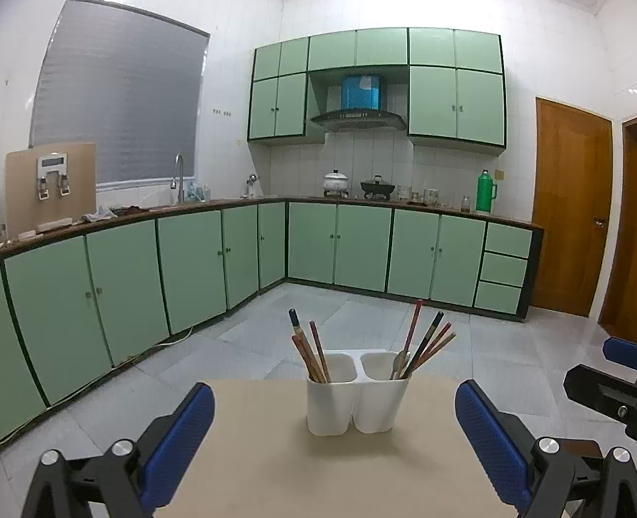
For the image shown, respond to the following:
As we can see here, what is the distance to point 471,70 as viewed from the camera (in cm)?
180.6

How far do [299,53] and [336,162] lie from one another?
119.8 cm

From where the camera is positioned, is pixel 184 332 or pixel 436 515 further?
pixel 184 332

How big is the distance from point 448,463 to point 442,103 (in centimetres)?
238.0

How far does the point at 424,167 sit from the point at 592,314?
2285 millimetres

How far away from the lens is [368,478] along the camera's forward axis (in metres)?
0.327

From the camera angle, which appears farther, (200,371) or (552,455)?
(200,371)

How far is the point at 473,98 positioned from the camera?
1867 mm

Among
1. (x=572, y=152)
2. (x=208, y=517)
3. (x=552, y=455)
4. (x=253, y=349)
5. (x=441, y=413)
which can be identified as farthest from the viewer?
(x=572, y=152)

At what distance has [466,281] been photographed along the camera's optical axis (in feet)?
6.907

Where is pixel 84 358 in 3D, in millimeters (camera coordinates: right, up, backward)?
(-1128, -420, -1046)

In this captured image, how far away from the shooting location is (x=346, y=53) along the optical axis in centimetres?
219.4

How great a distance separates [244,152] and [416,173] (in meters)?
1.653

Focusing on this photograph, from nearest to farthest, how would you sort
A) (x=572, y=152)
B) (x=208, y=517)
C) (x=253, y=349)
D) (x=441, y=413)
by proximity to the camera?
(x=208, y=517) < (x=441, y=413) < (x=253, y=349) < (x=572, y=152)

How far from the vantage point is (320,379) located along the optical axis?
0.368 metres

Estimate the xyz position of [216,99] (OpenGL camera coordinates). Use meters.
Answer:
(-0.913, 1.449, -2.313)

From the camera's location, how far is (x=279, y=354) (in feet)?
5.140

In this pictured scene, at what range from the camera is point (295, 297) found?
243.3cm

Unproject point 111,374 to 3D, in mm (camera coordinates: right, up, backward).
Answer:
(-1119, -568, -1228)

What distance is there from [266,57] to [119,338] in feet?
9.086

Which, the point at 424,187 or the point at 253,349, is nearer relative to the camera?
the point at 253,349

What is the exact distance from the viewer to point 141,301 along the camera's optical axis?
1.375m

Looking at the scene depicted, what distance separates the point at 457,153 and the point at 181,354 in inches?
105.17
